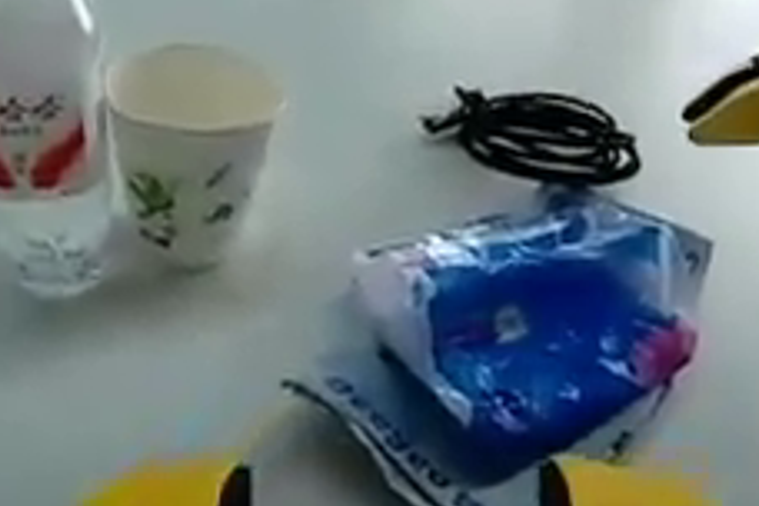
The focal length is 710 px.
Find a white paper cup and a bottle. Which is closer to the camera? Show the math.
White paper cup: at (164, 141), depth ≈ 25.4 cm
Bottle: at (24, 31), depth ≈ 20.1 cm
Compare the depths: 20.1 < 25.4
Closer to the camera: bottle
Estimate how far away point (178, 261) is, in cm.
29.3
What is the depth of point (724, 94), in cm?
32.9
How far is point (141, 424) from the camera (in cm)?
23.5
